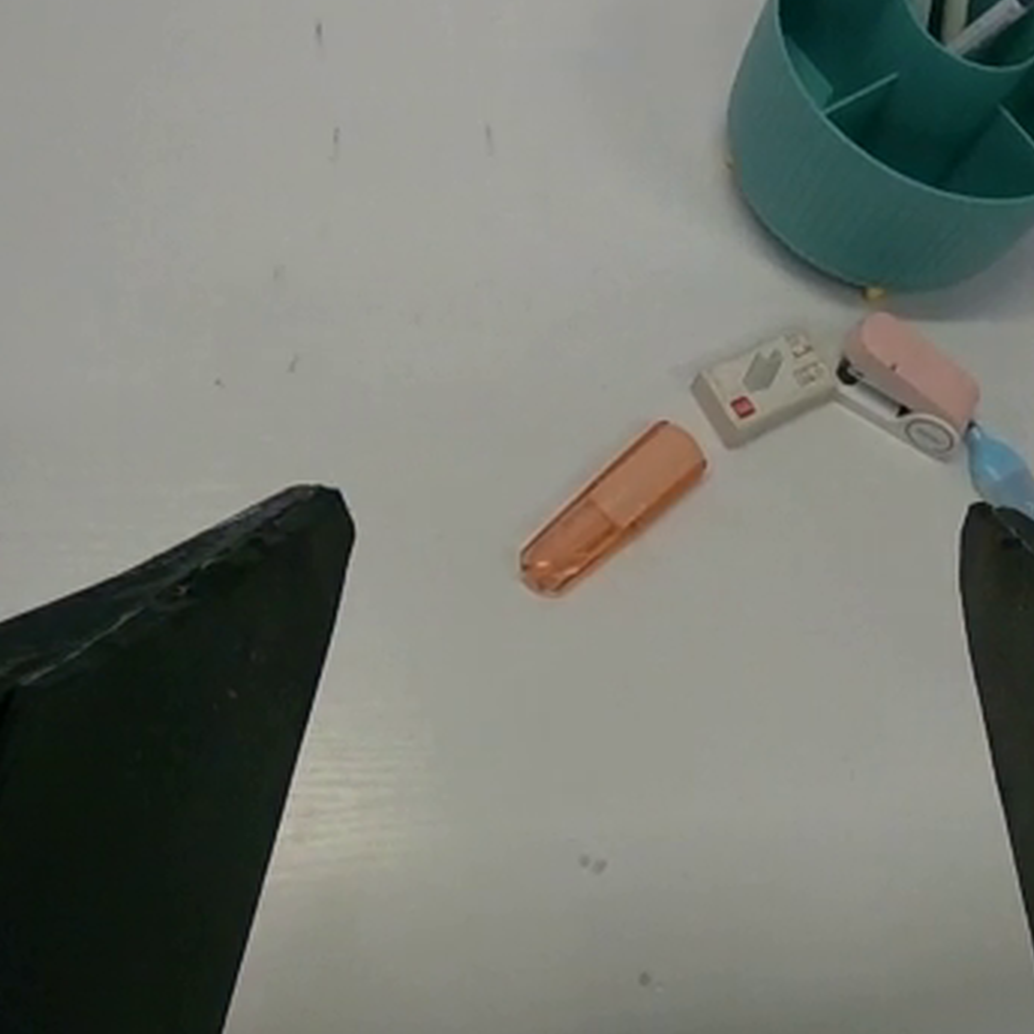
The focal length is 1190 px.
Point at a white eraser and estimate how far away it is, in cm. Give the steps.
Position in the image: (770, 383)
Edge pixels: (749, 350), (785, 423)
Apparent size = sqrt((785 - 749)^2 + (423 - 350)^2) = 81 px
True size: about 3.3 cm
Depth = focal length * true size / apparent size = 1190 * 3.3 / 81 = 48.5 cm
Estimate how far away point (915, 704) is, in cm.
45.4
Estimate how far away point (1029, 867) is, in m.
0.12
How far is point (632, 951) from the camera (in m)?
0.39
